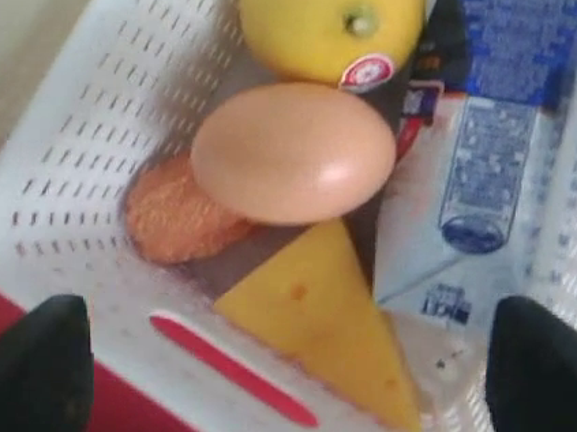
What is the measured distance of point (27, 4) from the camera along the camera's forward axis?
17.0 centimetres

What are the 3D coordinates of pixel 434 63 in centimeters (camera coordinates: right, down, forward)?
(4.2, -4.4, 19.0)

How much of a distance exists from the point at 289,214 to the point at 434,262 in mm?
41

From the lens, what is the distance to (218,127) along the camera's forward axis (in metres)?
0.187

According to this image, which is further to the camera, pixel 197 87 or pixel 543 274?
pixel 197 87

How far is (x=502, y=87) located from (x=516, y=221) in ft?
0.117

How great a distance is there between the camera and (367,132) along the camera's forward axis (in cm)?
18.1

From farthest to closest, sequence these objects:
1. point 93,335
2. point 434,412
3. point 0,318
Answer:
point 0,318 → point 434,412 → point 93,335

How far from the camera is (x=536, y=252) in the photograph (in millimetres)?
177

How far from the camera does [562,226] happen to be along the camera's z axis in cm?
17.5

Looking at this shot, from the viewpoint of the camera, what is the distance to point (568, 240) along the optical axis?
0.574ft

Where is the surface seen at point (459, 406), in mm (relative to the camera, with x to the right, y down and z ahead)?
(55, 61, 224)

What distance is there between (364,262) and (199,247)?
0.054 meters

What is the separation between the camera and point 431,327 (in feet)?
0.733

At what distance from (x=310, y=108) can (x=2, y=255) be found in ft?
0.286

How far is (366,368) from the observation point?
0.200 metres

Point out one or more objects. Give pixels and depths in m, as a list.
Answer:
- egg (293, 151): 0.179 m

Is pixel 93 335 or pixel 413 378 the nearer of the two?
pixel 93 335
